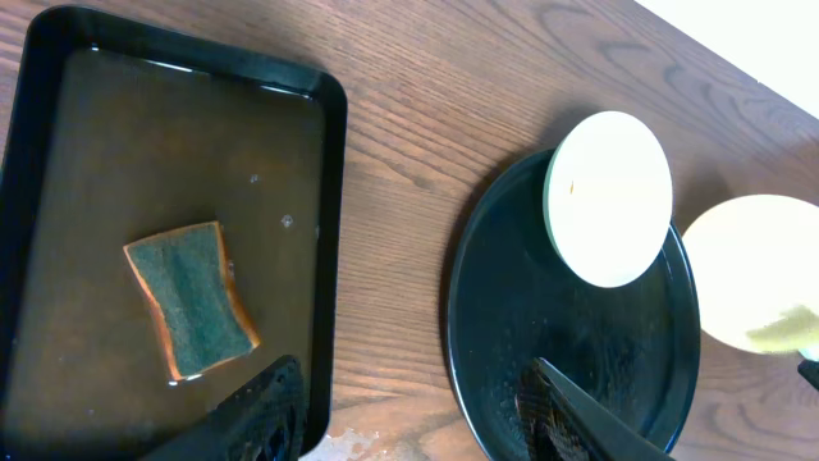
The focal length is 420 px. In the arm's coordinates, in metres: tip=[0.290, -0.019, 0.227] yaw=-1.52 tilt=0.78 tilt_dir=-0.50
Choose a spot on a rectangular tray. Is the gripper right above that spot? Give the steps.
Rectangular tray: at (177, 129)
Going straight down, the gripper lands at: (261, 328)
Offset right in the picture ≈ -0.068 m
Offset up in the picture ≈ 0.137 m
Picture right, in the arm's axes = (cos(yaw), sin(yaw)) = (cos(-1.52), sin(-1.52)) = (0.051, -0.999)
Picture up, in the arm's axes = (-sin(yaw), cos(yaw)) = (0.999, 0.051)
Move = offset right · picture right + offset up · picture up = -0.068 · (0.051, -0.999) + 0.137 · (0.999, 0.051) = (0.133, 0.075) m
Target = tip + move = (0.290, -0.019) + (0.133, 0.075) = (0.423, 0.056) m
Length of the move = √(0.133² + 0.075²) = 0.153 m
Lined up (within 0.02 m)? 0.153 ≥ 0.02, so no
